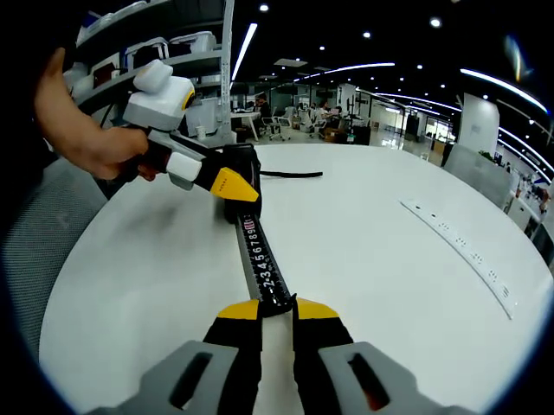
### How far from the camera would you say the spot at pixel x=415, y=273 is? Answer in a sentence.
The distance between the lens and the spot at pixel x=415, y=273 is 14.7 cm.

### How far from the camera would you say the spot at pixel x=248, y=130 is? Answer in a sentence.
The distance between the lens and the spot at pixel x=248, y=130 is 426.4 cm.

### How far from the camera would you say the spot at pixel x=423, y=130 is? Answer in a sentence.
The distance between the lens and the spot at pixel x=423, y=130 is 417.9 cm.

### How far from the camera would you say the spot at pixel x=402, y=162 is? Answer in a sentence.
The distance between the lens and the spot at pixel x=402, y=162 is 52.7 cm.

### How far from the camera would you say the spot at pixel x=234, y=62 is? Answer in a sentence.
The distance between the lens and the spot at pixel x=234, y=62 is 388.3 cm.

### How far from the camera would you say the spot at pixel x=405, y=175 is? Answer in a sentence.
The distance between the lens and the spot at pixel x=405, y=175 is 40.6 cm.

